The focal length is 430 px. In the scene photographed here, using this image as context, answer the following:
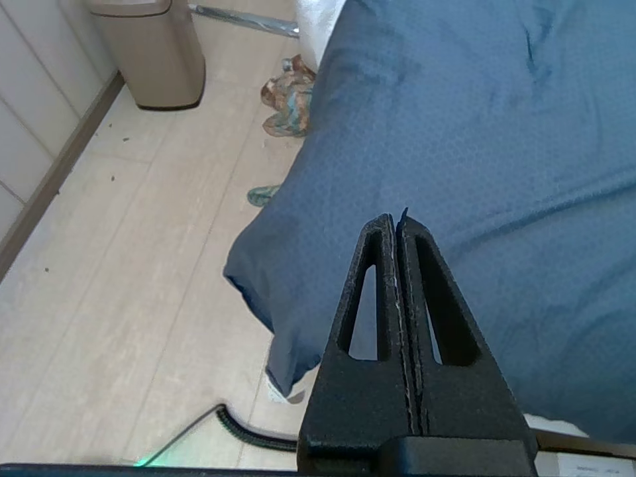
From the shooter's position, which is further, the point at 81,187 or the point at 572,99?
the point at 81,187

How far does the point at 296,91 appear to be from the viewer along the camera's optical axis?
1192mm

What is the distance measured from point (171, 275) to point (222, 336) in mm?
196

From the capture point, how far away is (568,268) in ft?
1.065

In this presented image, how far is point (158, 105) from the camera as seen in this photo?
121.1cm

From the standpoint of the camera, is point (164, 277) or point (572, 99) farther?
point (164, 277)

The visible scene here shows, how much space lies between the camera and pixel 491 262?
0.330 metres

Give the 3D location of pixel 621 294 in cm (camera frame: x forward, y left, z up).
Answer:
(31.8, -24.1, -4.5)

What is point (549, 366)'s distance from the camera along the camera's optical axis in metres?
0.361

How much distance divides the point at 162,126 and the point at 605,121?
1.094 metres

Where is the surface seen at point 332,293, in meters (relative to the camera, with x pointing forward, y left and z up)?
(0.372, -0.013, -0.048)

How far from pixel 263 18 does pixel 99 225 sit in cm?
77.4

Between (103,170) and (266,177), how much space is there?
0.420 metres

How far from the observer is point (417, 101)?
38.0 cm

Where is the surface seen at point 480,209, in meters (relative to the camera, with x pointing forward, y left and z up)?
(0.337, -0.132, 0.023)

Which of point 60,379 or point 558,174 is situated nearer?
point 558,174

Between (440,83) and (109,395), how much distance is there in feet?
2.976

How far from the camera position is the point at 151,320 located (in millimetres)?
997

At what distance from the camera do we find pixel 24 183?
3.546ft

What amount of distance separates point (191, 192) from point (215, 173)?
8.0 centimetres

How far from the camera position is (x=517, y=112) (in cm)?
37.9
